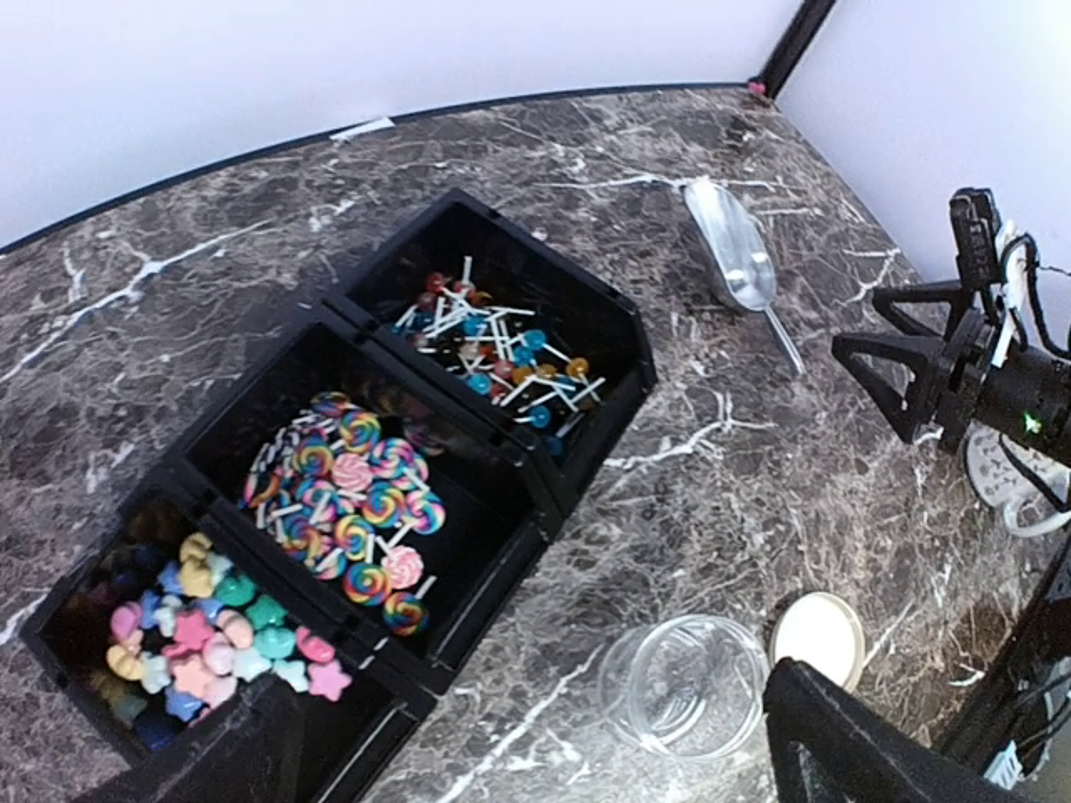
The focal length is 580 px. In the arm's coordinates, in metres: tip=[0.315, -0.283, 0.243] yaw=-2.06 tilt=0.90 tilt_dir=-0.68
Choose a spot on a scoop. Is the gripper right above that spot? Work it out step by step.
Scoop: at (742, 275)
Going straight down, the gripper lands at: (445, 681)
Offset right in the image ≈ 0.222 m
Offset up in the image ≈ 0.288 m
Image right, in the arm's axes = (cos(yaw), sin(yaw)) = (cos(-2.06), sin(-2.06)) = (-0.470, -0.883)
Image up, in the arm's axes = (-sin(yaw), cos(yaw)) = (0.883, -0.470)
Move = offset right × image right + offset up × image up = 0.222 × (-0.470, -0.883) + 0.288 × (0.883, -0.470) = (0.150, -0.331) m
Goal = tip + move = (0.315, -0.283) + (0.150, -0.331) = (0.465, -0.614) m
Length of the move = √(0.150² + (-0.331)²) = 0.363 m
Lined up (within 0.02 m)? 0.363 ≥ 0.02, so no
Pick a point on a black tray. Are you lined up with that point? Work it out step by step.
Black tray: at (586, 317)
Going straight down, the gripper lands at: (445, 681)
Offset right in the image ≈ 0.080 m
Offset up in the image ≈ 0.216 m
Image right, in the arm's axes = (cos(yaw), sin(yaw)) = (cos(-2.06), sin(-2.06)) = (-0.470, -0.883)
Image up, in the arm's axes = (-sin(yaw), cos(yaw)) = (0.883, -0.470)
Move = offset right × image right + offset up × image up = 0.080 × (-0.470, -0.883) + 0.216 × (0.883, -0.470) = (0.153, -0.172) m
Goal = tip + move = (0.315, -0.283) + (0.153, -0.172) = (0.468, -0.455) m
Length of the move = √(0.153² + (-0.172)²) = 0.230 m
Lined up (within 0.02 m)? 0.230 ≥ 0.02, so no
